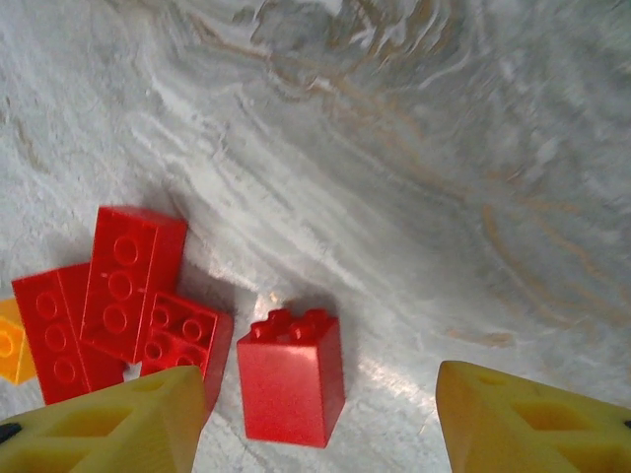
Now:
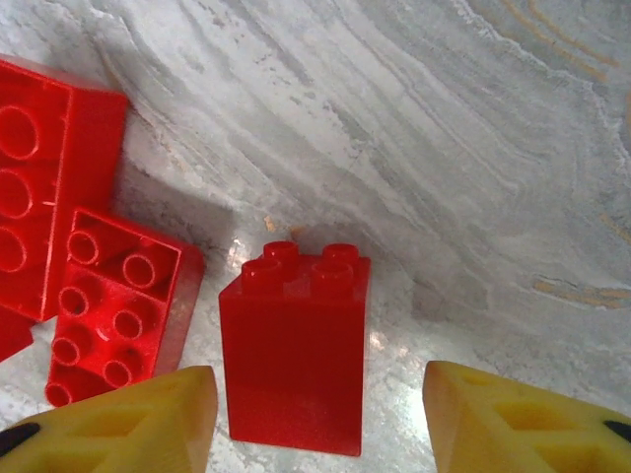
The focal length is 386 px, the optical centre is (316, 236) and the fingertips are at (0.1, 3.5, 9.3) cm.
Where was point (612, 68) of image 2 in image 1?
[468, 194]
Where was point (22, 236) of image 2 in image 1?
[125, 311]
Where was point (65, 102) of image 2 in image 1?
[154, 231]
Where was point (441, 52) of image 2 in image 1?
[366, 189]
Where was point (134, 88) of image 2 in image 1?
[190, 216]
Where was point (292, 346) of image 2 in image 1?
[279, 374]
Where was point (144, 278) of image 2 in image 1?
[195, 335]
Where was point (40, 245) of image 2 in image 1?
[135, 316]
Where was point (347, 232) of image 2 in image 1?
[322, 300]
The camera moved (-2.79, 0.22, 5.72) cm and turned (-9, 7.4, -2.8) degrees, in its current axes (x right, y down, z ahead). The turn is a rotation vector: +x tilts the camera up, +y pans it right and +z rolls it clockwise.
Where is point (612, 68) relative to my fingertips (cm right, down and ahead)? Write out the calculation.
Match in image 1: (468, 194)
Lens distortion: small
Without the rotation = (468, 194) rotated by (9, -7.4, 2.8) degrees = (419, 140)
Disparity in x = 419 - 612 = -193 px
Pixels from centre = 419 - 316 = 103 px
Depth = (focal length * move right - pixels from centre * move ahead) / disparity = (386 * (-2.79) - 103 * 5.72) / (-193) = (-1076.94 - 589.16) / (-193) = -1666.1 / (-193) = 8.6 cm
Right of the camera = (x - centre x) * depth / focal length = (612 - 316) * 8.6 / 386 = 6.6 cm
Down from the camera = (y - centre y) * depth / focal length = (68 - 236) * 8.6 / 386 = -3.7 cm
From the fingertips = (right, down, depth) - fingertips = (6.6, -3.7, 8.6) - (0.1, 3.5, 9.3) = (6.5, -7.2, -0.7) cm
Between the fingers? no
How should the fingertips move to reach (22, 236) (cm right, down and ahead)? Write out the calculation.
Match in image 1: (125, 311)
Lens distortion: small
Without the rotation = (125, 311) rotated by (9, -7.4, 2.8) degrees = (60, 242)
Disparity in x = 60 - 22 = 38 px
Pixels from centre = 60 - 316 = -256 px
Depth = (focal length * move right - pixels from centre * move ahead) / disparity = (386 * (-2.79) - (-256) * 5.72) / 38 = (-1076.94 - (-1464.32)) / 38 = 387.38 / 38 = 10.2 cm
Right of the camera = (x - centre x) * depth / focal length = (22 - 316) * 10.2 / 386 = -7.8 cm
Down from the camera = (y - centre y) * depth / focal length = (236 - 236) * 10.2 / 386 = 0.0 cm
From the fingertips = (right, down, depth) - fingertips = (-7.8, 0.0, 10.2) - (0.1, 3.5, 9.3) = (-7.9, -3.5, 0.9) cm
Between the fingers? no
